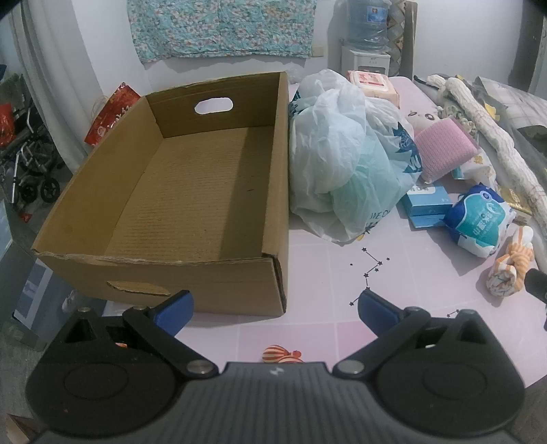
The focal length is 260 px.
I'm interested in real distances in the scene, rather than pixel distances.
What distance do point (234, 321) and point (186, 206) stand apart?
7.71 inches

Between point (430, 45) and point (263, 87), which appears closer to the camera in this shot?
point (263, 87)

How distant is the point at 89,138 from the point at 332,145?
4.806 ft

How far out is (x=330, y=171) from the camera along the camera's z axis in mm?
287

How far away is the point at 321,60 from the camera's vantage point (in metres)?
1.569

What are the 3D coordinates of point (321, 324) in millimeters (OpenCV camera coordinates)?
(52, 106, 279)

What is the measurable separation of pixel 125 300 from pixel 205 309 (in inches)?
4.41

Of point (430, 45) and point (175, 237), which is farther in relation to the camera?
point (430, 45)

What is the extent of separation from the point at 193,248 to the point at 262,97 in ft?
1.022

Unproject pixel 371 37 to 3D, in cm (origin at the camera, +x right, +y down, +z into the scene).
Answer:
(61.5, -125.4, 120.5)

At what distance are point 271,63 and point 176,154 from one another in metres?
1.558

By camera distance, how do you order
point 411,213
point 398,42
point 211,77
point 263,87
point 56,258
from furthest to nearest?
point 211,77 > point 398,42 > point 263,87 > point 411,213 > point 56,258

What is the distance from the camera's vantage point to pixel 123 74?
123.3cm

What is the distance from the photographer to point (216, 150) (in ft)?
1.507

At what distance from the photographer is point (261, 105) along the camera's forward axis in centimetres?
45.7

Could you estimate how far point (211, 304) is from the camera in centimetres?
25.1

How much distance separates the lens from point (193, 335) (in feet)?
0.923

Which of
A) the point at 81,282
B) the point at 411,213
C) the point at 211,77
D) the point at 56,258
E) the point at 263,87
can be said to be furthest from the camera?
the point at 211,77

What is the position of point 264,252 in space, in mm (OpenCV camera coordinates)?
(-8, 14, 178)

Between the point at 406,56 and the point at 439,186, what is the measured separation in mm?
1702

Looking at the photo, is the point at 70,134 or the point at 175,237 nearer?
the point at 175,237

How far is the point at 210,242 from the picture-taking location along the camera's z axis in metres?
0.340

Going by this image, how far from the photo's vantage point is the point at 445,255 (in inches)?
12.42
